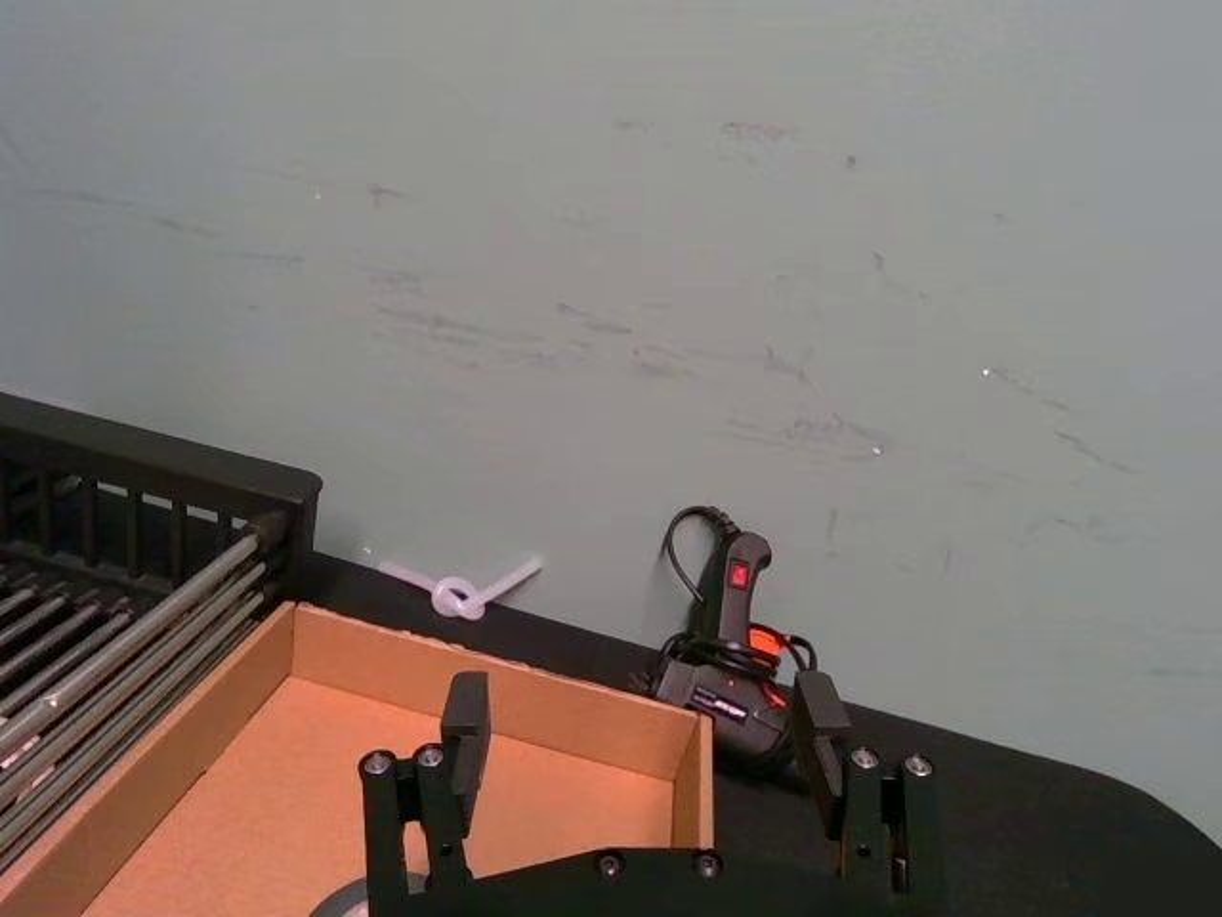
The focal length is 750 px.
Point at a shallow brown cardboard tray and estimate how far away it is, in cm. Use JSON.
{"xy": [226, 812], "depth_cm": 27.8}
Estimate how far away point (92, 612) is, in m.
0.349
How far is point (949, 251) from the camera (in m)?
0.345
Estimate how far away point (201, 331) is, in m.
0.421
